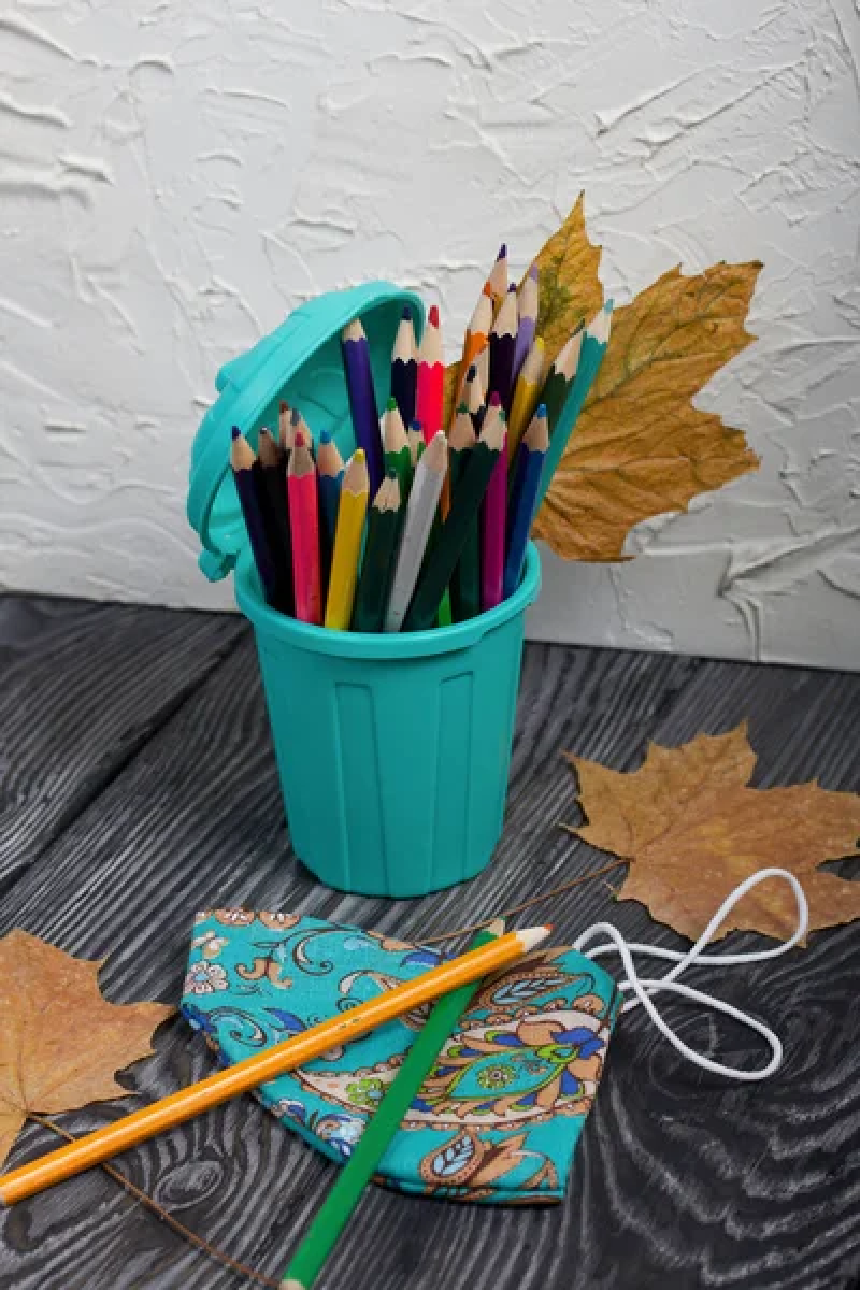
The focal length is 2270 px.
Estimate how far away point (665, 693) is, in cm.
76.2
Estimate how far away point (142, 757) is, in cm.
73.2
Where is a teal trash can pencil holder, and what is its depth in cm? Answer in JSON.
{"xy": [360, 691], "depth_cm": 62.1}
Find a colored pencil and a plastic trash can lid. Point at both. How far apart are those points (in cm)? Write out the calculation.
Colored pencil: pixel (459, 519), depth ≈ 58.7 cm
Plastic trash can lid: pixel (295, 383), depth ≈ 63.3 cm
Difference across the image ≈ 6.0 cm
Depth difference = 63.3 - 58.7 = 4.6 cm
Straight-line distance = √(difference across the image² + depth difference²) = √(6.0² + 4.6²) = 7.6 cm
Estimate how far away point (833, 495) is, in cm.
74.5
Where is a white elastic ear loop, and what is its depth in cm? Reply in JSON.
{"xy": [693, 957], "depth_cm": 61.9}
